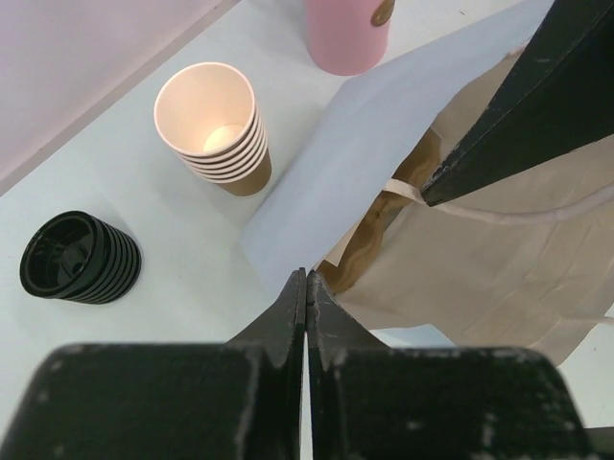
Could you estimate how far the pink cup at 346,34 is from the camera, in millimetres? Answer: 415 mm
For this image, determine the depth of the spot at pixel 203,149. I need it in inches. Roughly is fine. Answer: 16 in
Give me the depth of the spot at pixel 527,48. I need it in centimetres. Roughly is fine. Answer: 11 cm
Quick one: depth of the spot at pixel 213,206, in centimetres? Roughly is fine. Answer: 46 cm
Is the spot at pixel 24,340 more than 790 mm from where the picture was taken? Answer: Nope
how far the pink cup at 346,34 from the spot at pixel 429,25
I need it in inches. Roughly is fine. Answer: 6 in
